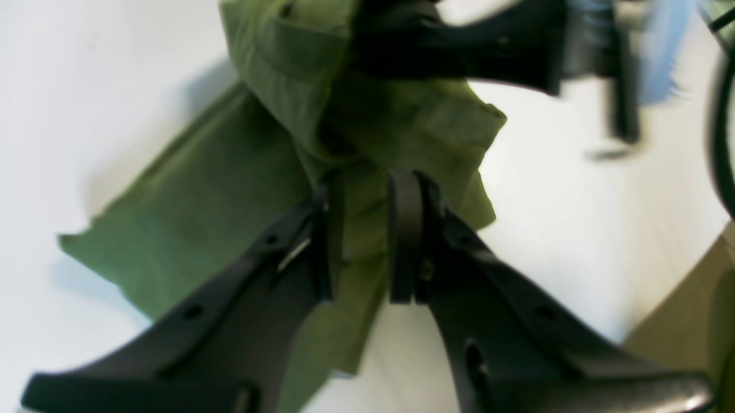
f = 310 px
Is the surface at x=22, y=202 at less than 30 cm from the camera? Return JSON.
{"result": true}
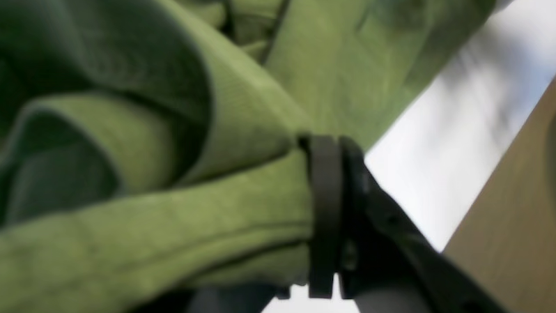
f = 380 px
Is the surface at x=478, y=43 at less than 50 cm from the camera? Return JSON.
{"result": true}
